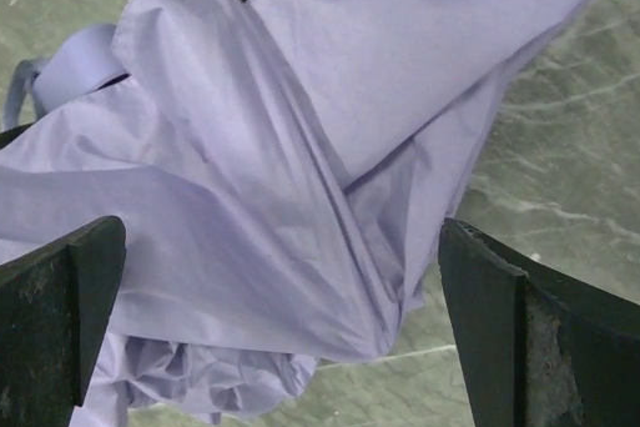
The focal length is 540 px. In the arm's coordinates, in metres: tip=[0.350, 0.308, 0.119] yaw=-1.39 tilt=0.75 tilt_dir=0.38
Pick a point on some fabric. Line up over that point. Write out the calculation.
Fabric: pixel (287, 140)
Spot straight below the gripper: (297, 209)
Error right in the image ≈ -0.004 m
Error up in the image ≈ 0.021 m
Image right, in the arm's axes = (cos(yaw), sin(yaw)) = (cos(-1.39), sin(-1.39)) = (0.180, -0.984)
Image up, in the arm's axes = (-sin(yaw), cos(yaw)) = (0.984, 0.180)
Move = error right × image right + error up × image up = -0.004 × (0.180, -0.984) + 0.021 × (0.984, 0.180) = (0.020, 0.008) m
Target = tip + move = (0.350, 0.308) + (0.020, 0.008) = (0.370, 0.316) m
Length of the move = √(0.020² + 0.008²) = 0.022 m
Lined up to begin with (within 0.02 m)? 0.022 ≥ 0.02, so no
